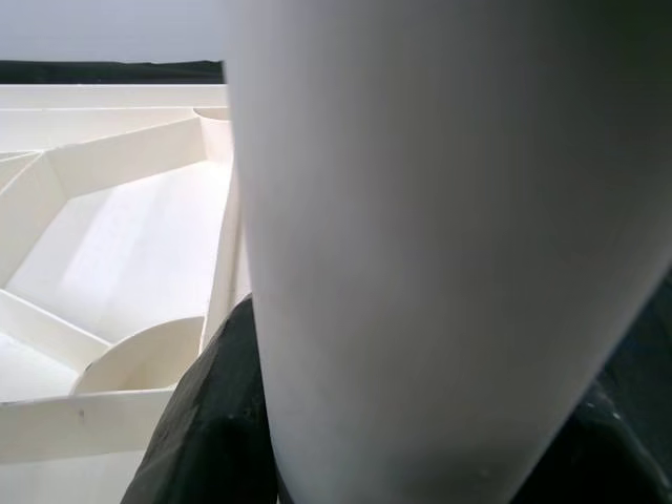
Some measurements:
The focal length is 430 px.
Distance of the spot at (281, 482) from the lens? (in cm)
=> Roughly 6.5 cm from the viewpoint.
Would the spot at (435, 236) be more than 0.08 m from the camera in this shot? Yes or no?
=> No.
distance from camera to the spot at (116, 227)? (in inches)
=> I'd estimate 12.0 in.
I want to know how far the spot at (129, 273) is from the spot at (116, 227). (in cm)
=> approx 5.3 cm
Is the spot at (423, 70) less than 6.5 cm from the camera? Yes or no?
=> Yes.
